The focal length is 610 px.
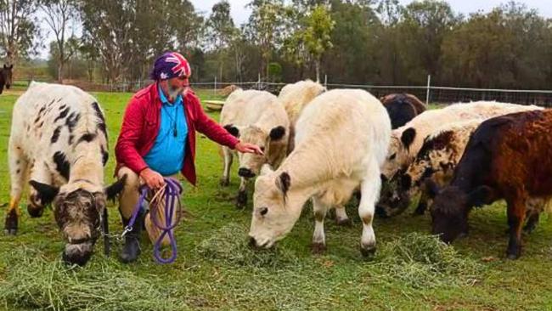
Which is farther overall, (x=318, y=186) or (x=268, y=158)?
(x=268, y=158)

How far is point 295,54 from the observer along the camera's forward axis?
49.2 meters

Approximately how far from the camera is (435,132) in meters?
7.11

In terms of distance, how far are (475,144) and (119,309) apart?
3.79 meters

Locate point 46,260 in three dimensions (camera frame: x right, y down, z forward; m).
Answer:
(-1.87, 0.85, 4.92)

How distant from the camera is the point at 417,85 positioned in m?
41.9

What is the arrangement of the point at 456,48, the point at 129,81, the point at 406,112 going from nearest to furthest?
1. the point at 406,112
2. the point at 456,48
3. the point at 129,81

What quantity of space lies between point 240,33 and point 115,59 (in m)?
13.8

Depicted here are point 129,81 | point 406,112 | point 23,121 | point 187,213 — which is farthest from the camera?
point 129,81

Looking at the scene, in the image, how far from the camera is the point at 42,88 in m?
6.14

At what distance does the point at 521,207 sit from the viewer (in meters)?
5.85

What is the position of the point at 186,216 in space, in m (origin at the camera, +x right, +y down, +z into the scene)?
(-1.06, 0.72, 7.15)

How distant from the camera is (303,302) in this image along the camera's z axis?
4.43 metres

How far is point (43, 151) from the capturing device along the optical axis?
17.5 ft

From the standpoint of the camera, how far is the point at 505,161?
5812 millimetres

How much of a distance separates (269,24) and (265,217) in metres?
49.7

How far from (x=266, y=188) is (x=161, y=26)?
165 ft

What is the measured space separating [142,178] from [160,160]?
450 millimetres

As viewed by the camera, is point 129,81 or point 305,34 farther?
point 129,81

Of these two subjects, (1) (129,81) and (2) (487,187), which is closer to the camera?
(2) (487,187)

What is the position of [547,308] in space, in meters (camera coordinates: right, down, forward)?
(2.03, 1.14, 4.54)

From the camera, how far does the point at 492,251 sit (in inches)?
240

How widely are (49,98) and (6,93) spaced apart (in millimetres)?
28344
